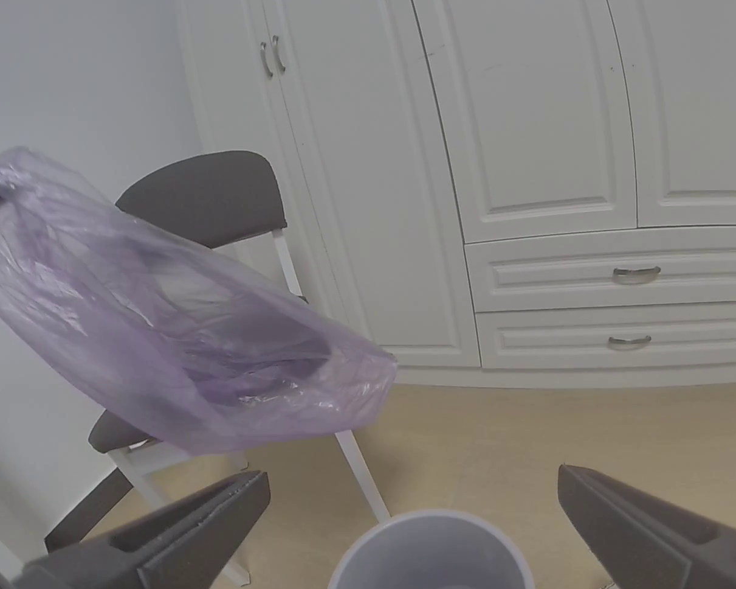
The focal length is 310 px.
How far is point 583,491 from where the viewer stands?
0.214ft

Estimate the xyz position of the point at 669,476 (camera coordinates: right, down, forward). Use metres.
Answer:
(0.604, 0.366, 0.399)

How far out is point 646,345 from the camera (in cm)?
59.2

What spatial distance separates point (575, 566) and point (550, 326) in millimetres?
537

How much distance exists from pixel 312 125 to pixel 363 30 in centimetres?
26.9

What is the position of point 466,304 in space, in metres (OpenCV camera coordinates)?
(0.255, 0.024, 0.789)

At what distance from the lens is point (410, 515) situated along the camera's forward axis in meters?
0.342

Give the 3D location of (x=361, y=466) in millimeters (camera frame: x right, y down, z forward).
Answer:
(-16, 286, 485)

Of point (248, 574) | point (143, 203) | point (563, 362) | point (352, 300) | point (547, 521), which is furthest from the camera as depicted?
point (352, 300)

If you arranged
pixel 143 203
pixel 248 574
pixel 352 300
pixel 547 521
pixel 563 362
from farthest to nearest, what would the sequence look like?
pixel 352 300 > pixel 563 362 > pixel 143 203 > pixel 248 574 > pixel 547 521

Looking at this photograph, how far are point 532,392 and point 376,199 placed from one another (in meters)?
0.686

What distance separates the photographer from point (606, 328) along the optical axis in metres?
0.631

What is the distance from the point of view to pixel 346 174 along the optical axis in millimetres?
799

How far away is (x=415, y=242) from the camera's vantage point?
2.586 feet

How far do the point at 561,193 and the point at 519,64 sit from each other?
0.940ft

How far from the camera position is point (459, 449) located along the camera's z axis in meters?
0.695

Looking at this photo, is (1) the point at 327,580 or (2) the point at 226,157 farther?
(2) the point at 226,157

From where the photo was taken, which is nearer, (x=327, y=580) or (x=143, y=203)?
(x=327, y=580)

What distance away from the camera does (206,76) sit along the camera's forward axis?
866 millimetres

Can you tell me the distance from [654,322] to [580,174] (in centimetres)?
39.9

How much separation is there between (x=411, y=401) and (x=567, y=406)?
0.460m

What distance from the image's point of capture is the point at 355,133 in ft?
2.436

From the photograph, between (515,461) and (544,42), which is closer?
(544,42)
